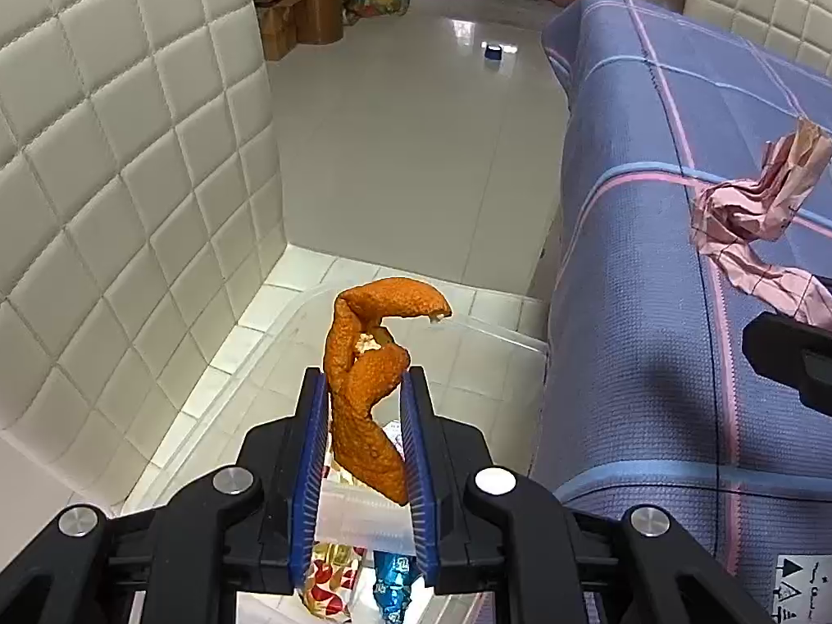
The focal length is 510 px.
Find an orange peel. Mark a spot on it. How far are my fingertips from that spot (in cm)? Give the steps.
Where the fingertips would meet: pixel (362, 399), depth: about 13.1 cm
Orange peel: pixel (367, 363), depth: about 11.6 cm
Forward = object depth - fingertip depth = 11.6 - 13.1 = -1.5 cm
Right of the fingertips: about 0.1 cm
Down from the fingertips: about -1.2 cm
Distance = sqrt(forward^2 + right^2 + down^2) = sqrt((-1.5)^2 + 0.1^2 + (-1.2)^2) = 1.9 cm
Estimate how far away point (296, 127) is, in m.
1.647
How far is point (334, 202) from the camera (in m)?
1.384
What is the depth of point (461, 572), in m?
0.064
